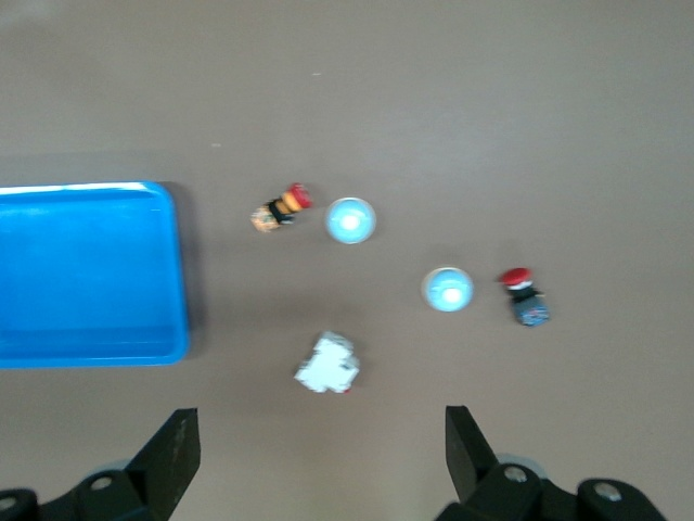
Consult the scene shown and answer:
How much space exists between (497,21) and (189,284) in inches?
21.71

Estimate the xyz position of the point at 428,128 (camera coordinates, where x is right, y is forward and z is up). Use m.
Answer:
(0.106, 0.561, 0.179)

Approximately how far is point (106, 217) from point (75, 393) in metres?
0.289

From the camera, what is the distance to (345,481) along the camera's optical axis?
0.662 m

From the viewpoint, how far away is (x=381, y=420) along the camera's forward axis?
2.101 ft

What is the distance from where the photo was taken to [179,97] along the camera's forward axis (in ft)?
1.863

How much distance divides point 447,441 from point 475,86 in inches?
20.31

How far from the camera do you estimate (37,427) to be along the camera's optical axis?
670mm

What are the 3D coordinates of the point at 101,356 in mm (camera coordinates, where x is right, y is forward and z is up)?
(-365, 613, -139)

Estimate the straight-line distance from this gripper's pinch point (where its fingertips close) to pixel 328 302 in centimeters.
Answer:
44.7

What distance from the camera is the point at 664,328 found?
59.4 centimetres

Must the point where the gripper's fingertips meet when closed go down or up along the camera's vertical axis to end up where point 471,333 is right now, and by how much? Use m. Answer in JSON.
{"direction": "down", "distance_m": 0.044}

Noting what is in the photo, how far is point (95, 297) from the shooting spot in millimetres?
623

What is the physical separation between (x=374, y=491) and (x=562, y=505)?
0.640 meters

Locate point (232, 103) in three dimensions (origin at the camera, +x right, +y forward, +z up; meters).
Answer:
(-0.158, 0.566, 0.215)

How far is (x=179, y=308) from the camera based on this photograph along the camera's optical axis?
0.587 m

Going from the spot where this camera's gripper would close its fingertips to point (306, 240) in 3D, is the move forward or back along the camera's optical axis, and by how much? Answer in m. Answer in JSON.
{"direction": "forward", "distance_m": 0.432}

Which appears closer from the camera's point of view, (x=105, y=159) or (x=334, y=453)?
(x=105, y=159)

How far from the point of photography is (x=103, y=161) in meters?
0.588

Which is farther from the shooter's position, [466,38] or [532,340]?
[532,340]

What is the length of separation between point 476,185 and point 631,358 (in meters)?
0.342

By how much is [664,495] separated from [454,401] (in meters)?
0.357

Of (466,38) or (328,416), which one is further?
(328,416)

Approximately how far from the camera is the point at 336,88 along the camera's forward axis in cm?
55.7

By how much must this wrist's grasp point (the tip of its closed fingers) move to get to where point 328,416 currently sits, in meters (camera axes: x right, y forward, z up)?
(-0.022, 0.479, -0.177)
